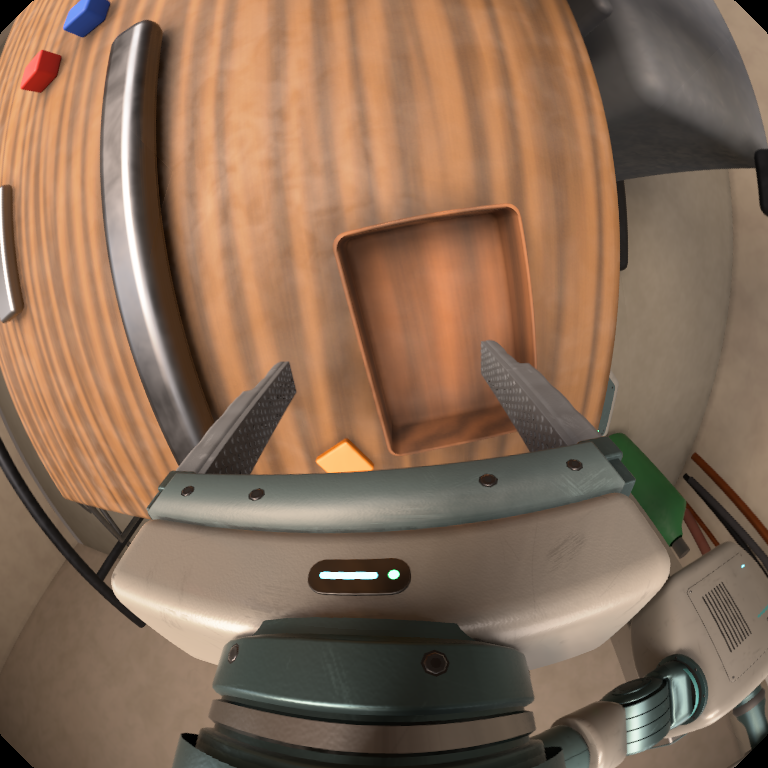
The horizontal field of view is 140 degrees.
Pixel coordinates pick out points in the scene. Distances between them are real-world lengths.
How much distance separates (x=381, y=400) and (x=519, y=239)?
16.4 cm

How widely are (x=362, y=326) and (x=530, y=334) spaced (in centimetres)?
12.8

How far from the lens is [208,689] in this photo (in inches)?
45.78

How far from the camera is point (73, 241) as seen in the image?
0.213 meters

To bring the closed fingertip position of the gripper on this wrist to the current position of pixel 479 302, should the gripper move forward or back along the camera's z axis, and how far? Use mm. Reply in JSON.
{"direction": "forward", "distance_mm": 41}

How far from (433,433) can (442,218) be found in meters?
0.179

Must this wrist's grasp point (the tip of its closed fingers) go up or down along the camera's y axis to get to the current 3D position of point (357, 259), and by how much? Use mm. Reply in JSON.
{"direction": "up", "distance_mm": 88}

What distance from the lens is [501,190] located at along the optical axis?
0.211 metres

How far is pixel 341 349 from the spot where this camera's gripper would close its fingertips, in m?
0.077

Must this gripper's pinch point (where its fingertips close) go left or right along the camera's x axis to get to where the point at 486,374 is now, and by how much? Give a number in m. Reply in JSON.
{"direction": "right", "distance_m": 0.064}

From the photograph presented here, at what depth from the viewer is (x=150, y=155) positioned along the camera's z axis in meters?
0.171

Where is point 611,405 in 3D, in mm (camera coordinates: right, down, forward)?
(851, 80, 956)

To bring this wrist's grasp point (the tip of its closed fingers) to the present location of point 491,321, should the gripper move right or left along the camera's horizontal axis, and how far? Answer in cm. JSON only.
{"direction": "right", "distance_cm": 9.2}

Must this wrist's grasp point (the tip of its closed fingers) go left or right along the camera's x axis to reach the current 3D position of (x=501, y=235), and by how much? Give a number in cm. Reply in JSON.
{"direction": "right", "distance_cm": 9.3}

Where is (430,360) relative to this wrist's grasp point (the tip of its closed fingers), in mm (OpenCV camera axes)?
(40, -9, 64)

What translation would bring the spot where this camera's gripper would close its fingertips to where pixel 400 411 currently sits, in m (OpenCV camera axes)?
(0.015, 0.037, 0.086)

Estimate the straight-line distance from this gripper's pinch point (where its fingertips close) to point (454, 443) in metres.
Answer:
0.095

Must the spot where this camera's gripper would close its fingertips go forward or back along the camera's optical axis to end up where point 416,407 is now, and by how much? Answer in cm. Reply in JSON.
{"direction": "forward", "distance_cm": 8.4}

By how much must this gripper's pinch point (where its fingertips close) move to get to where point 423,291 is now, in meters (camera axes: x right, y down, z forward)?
(0.031, -0.064, 0.039)

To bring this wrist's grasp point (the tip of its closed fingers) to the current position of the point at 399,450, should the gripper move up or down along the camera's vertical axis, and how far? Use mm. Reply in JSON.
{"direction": "down", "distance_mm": 68}
